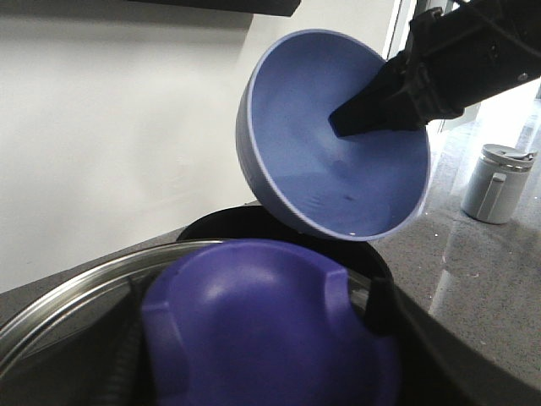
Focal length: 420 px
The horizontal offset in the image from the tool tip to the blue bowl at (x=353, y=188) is 0.066 meters to the right.
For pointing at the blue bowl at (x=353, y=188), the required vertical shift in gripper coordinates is down.
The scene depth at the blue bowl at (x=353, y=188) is 0.318 meters.
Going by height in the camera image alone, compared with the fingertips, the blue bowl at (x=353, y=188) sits higher.
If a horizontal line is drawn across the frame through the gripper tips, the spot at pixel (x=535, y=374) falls below it.
